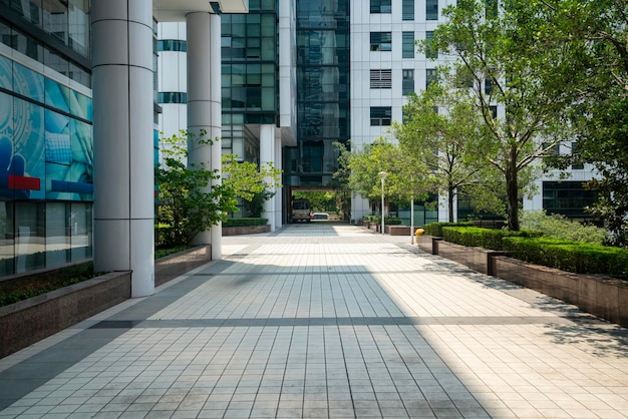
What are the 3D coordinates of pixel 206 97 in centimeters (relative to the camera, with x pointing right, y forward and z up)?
(-397, 2005, 412)

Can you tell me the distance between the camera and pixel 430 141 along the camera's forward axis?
70.0ft

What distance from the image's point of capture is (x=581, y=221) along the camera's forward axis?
49625mm

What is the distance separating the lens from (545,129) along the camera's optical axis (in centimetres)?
1766

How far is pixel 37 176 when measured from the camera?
15.2m

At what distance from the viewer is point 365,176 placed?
40.7 metres

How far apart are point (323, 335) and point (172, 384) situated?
2.90m

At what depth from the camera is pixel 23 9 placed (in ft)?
48.0

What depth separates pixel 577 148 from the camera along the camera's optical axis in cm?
1164

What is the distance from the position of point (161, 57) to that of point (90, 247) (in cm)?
2661

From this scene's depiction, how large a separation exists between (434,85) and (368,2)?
35.7 meters

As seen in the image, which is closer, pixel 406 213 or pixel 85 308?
pixel 85 308

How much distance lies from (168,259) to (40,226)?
3797 mm

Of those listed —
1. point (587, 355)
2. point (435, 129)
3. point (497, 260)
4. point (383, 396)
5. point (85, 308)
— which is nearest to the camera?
point (383, 396)

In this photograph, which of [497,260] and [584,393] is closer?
[584,393]

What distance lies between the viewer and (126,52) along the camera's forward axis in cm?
1178

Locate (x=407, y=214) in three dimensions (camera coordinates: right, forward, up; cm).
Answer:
(894, 5194, -43)

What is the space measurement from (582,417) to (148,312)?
25.3 ft

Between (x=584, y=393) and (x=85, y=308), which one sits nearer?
(x=584, y=393)

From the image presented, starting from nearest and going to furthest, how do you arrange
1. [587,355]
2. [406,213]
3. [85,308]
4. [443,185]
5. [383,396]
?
[383,396], [587,355], [85,308], [443,185], [406,213]

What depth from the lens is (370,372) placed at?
6523 mm

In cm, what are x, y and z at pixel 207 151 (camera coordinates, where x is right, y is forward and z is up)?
(-394, 2006, 212)

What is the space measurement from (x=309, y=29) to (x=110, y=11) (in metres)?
47.4
